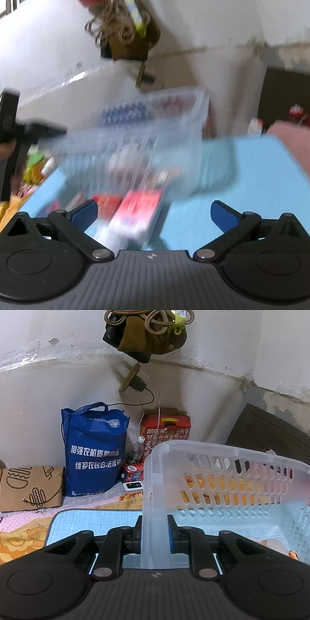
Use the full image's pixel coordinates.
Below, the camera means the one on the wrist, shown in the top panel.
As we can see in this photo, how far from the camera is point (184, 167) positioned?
0.20 meters

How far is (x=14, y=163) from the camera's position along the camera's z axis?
0.21m

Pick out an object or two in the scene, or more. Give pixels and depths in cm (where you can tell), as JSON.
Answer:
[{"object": "blue mat", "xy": [263, 181], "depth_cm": 23.4}, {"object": "basket", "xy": [152, 124]}]

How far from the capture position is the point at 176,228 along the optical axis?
8.13 inches

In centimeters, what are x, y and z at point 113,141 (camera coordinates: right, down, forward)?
(-4.6, -1.6, 19.6)

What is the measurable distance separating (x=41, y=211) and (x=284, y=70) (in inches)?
48.58

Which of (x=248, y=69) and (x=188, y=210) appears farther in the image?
(x=248, y=69)

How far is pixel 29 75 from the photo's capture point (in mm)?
785

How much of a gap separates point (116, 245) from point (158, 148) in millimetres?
112

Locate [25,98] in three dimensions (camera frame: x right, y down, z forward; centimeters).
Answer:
(-79.3, -35.6, 84.0)

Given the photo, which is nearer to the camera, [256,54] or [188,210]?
[188,210]

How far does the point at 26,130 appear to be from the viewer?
0.715ft

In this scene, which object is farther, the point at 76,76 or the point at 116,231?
the point at 76,76

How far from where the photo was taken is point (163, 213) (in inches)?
9.21

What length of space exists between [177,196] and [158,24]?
93.7 centimetres

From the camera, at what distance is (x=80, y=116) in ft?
3.13

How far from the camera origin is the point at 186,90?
301 millimetres

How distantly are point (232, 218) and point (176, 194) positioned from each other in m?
0.14
